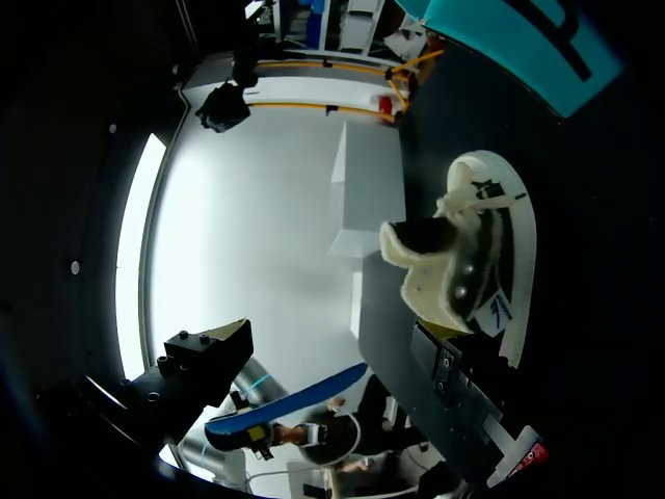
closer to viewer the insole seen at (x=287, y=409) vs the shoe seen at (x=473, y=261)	shoe
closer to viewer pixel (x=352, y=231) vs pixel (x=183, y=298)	pixel (x=352, y=231)
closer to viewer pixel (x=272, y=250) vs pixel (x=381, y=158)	pixel (x=381, y=158)
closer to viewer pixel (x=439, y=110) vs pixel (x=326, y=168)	pixel (x=439, y=110)
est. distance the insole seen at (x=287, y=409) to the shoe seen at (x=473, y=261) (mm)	251
